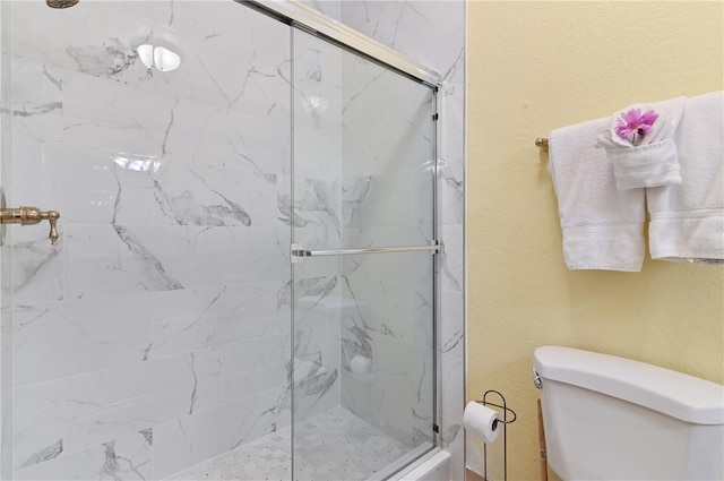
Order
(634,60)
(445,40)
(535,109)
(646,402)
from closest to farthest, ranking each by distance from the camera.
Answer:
(646,402)
(634,60)
(535,109)
(445,40)

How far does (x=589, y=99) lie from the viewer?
109 centimetres

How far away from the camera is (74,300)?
129 cm

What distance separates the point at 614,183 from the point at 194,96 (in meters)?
1.59

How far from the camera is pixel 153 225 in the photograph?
1.46m

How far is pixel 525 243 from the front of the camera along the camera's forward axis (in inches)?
48.6

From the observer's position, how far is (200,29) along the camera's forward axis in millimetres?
1555

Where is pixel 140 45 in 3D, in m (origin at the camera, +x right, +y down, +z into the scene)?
(-0.87, -0.77, 1.41)

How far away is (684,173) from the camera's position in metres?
0.86

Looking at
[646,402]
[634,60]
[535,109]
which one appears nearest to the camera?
[646,402]

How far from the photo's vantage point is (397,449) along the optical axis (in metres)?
1.39

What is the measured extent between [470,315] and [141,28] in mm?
1709

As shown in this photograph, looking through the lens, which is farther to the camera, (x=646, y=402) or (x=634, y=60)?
(x=634, y=60)

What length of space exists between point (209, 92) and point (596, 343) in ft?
5.80

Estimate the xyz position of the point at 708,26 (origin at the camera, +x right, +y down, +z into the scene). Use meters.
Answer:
(0.88, -0.54, 0.91)

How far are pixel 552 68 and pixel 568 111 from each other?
16cm

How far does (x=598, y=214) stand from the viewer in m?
0.99

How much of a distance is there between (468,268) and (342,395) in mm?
670

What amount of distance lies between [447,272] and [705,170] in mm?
821

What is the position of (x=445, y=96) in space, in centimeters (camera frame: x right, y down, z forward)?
(34, -58, 146)

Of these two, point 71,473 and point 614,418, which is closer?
point 614,418

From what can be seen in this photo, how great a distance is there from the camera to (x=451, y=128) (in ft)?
4.73

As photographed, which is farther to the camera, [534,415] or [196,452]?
[196,452]
